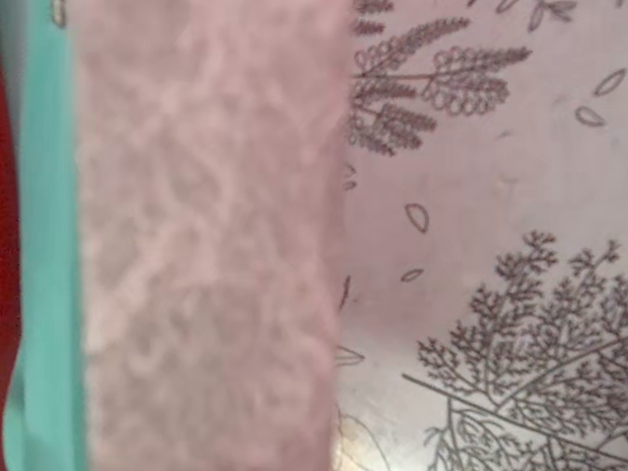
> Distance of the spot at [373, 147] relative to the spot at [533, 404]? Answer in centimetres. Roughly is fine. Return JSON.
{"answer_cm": 6}
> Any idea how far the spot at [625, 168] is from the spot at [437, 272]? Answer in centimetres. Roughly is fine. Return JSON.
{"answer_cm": 3}
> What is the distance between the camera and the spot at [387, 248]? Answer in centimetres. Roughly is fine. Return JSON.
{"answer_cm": 11}
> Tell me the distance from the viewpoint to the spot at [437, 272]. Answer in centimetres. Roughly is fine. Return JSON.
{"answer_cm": 12}
